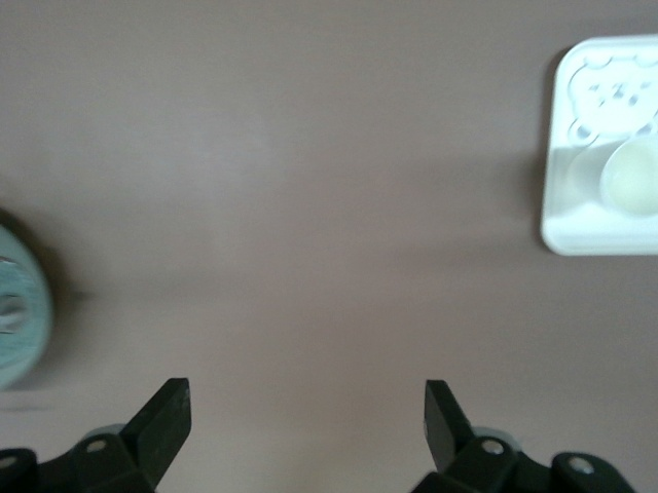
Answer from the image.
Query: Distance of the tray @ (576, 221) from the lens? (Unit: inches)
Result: 17.1 in.
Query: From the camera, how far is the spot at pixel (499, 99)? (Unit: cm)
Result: 42.2 cm.
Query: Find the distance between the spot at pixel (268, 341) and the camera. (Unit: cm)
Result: 50.1 cm.
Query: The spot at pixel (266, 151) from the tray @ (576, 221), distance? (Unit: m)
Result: 0.351 m.
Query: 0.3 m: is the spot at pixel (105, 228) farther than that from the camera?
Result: Yes.
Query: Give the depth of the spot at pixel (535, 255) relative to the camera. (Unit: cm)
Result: 45.6 cm.
